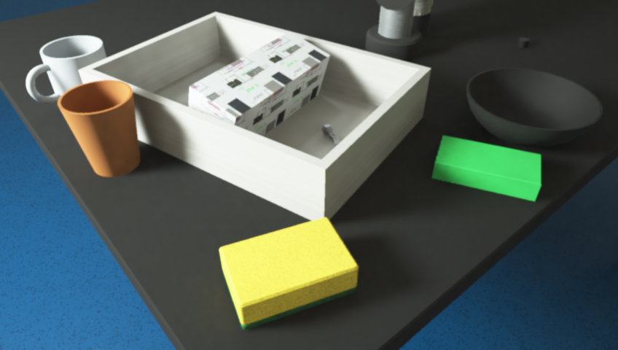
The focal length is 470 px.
Question: Please estimate how far the cup @ <105, 127> lies from pixel <215, 243>. Measure in centimetres.
Answer: 17.7 centimeters

Question: Work out which of the box @ <489, 168> and the sponge @ <287, 271> is closer to the camera.
Answer: the sponge

Question: Estimate the distance from the camera to the cup @ <105, 127>. Measure in centimetres.
Answer: 50.4 centimeters

Question: i need the depth for pixel <103, 269>
Measure in centimetres.
Answer: 135.2 centimeters

Question: Pixel <2, 247> and pixel <474, 260>: which of them is farther from the lens?
Answer: pixel <2, 247>

Question: What's the depth of pixel <511, 136> in this frame (centimetres)?
Answer: 56.5 centimeters

Question: How far from the camera would you say pixel <106, 227> is (centimetres)?
Answer: 48.7 centimeters

